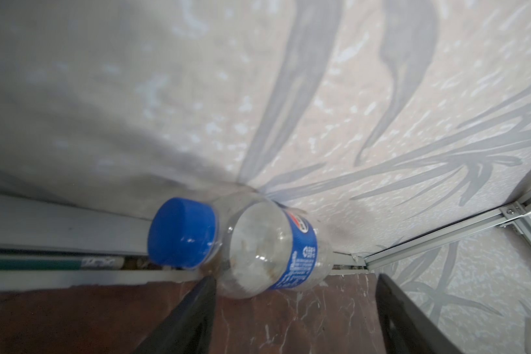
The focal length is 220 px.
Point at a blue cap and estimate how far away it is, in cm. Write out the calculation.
Pixel: (182, 232)
Edges: (150, 228), (217, 239)
Apparent span = sqrt((217 - 150)**2 + (239 - 228)**2) = 68 px
Actual span ~ 3.1 cm
Distance = focal length * actual span / apparent span = 220 * 3.1 / 68 = 10.0 cm
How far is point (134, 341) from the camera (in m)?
0.10
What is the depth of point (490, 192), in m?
0.42
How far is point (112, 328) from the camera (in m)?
0.09
